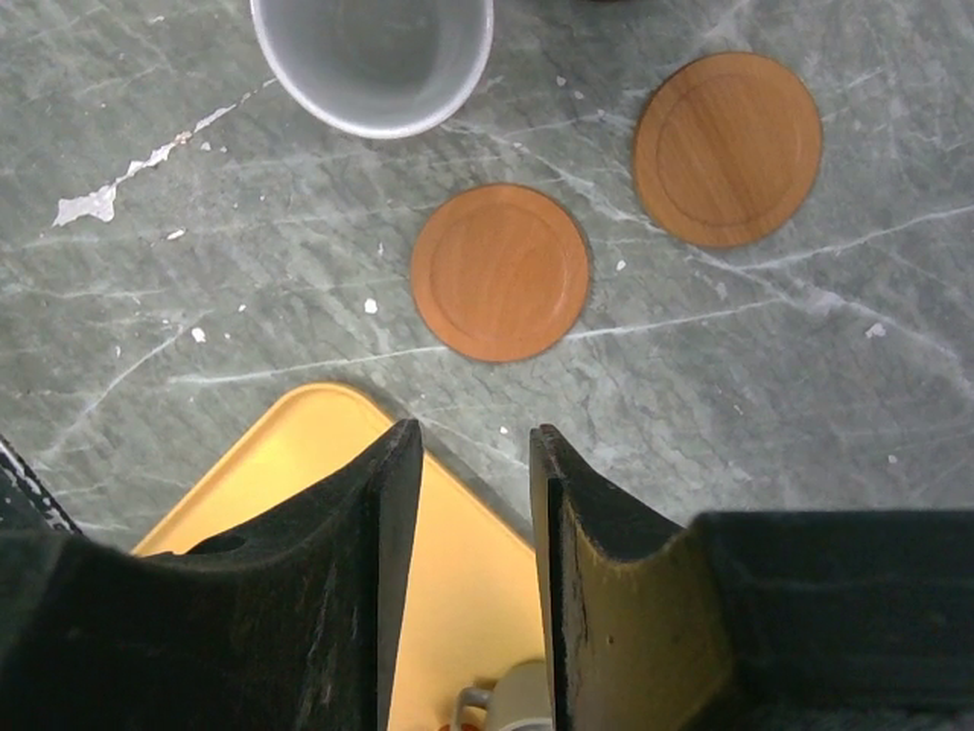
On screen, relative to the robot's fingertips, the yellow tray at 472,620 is lower.
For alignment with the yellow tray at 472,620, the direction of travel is left.
